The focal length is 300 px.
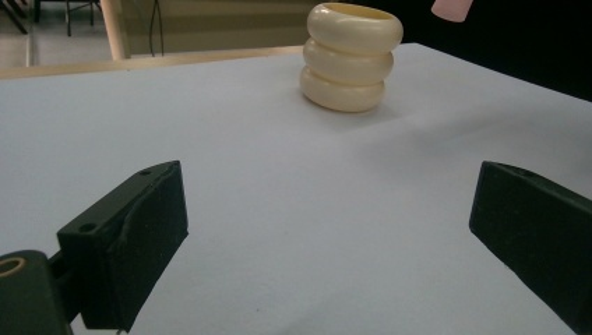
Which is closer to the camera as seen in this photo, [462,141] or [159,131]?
[159,131]

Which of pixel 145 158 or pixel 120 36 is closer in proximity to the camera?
pixel 145 158

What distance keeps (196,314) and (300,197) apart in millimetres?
105

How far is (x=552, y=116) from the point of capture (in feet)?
1.38

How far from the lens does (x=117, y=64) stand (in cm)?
41.4

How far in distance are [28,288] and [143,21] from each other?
158.8 centimetres

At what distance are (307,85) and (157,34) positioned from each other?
133.7cm

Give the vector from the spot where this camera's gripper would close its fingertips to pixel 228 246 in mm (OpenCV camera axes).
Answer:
(-50, 45, 69)

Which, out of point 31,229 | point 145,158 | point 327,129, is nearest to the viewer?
point 31,229

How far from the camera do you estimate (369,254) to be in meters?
0.19

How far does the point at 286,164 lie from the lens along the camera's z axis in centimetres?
25.4

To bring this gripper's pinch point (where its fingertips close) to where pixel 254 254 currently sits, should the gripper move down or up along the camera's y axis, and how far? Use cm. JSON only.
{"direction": "down", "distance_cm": 4.9}

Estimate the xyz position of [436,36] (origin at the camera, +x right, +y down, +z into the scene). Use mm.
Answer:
(373, -348, 801)

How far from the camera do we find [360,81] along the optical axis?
323mm

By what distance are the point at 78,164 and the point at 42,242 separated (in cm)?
7.4

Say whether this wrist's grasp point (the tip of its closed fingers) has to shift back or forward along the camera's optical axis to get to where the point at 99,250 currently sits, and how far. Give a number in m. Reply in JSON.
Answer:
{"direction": "back", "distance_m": 0.054}

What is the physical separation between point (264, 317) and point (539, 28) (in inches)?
31.31

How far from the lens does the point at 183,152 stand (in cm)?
25.0

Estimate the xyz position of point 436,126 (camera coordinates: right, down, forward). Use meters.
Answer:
(0.163, -0.048, 0.352)

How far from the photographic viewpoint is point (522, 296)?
0.582 feet

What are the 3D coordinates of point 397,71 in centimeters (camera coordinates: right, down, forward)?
(16.6, -15.8, 49.7)

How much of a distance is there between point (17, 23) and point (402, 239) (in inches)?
141.50

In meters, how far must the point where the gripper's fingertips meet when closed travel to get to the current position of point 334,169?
0.15

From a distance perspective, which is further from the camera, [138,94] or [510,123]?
[510,123]

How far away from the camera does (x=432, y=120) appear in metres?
0.36

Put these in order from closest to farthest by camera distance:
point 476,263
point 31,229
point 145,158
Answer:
point 31,229, point 476,263, point 145,158

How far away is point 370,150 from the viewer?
0.946 feet
